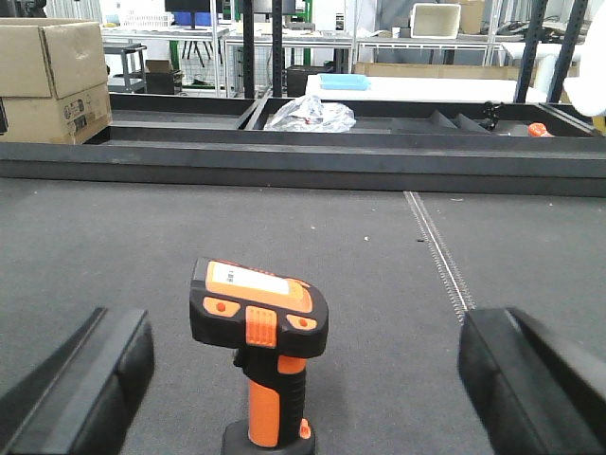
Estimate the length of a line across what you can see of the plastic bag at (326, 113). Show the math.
Real size ≈ 27.8 cm
Edges: (277, 112), (354, 114)
Size in the image = √((354 - 277)² + (114 - 112)²) = 77 px
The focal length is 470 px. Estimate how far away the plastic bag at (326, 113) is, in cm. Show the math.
Distance = focal length · real size / size in the image = 470 · 27.8 / 77 = 169.7 cm
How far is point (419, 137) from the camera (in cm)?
116.4
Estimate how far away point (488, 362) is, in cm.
9.4
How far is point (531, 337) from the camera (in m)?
0.094
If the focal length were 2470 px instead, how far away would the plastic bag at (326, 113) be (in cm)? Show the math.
Distance = focal length · real size / size in the image = 2470 · 27.8 / 77 = 891.8 cm
